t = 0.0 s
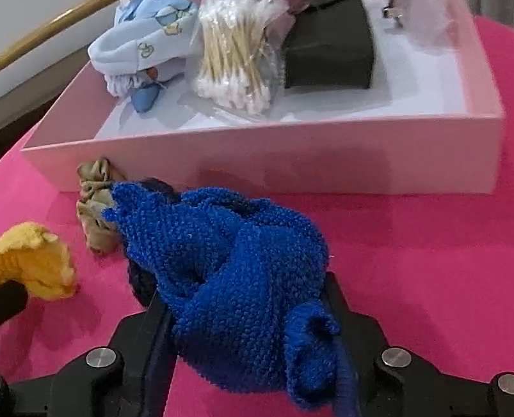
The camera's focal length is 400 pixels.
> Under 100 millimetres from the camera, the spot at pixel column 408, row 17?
nope
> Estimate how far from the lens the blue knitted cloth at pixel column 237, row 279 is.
about 98 millimetres
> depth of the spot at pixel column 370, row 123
about 153 millimetres
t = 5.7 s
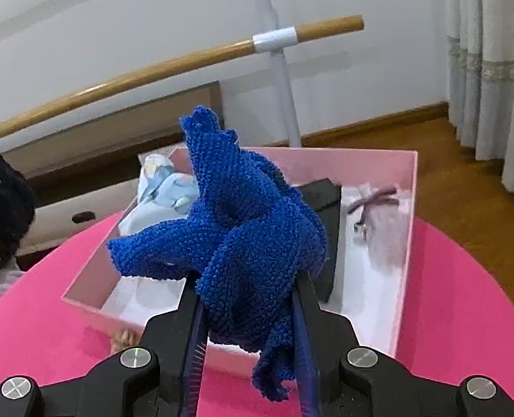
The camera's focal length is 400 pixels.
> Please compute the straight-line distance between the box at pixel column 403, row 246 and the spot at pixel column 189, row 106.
about 1246 millimetres
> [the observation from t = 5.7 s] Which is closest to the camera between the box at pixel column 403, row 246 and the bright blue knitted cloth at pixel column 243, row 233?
the bright blue knitted cloth
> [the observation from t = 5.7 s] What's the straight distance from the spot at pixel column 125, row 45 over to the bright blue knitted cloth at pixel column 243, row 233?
about 1520 millimetres
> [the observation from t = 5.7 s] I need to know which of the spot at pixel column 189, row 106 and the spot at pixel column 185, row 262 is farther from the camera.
the spot at pixel column 189, row 106
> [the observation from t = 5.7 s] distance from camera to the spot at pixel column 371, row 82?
about 1657 millimetres
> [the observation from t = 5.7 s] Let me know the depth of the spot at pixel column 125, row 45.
about 1395 millimetres
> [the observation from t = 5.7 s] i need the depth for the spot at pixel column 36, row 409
about 62 millimetres
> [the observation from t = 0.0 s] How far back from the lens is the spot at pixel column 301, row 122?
about 163 millimetres
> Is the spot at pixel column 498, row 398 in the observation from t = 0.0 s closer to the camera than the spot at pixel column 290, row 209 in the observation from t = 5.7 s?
yep
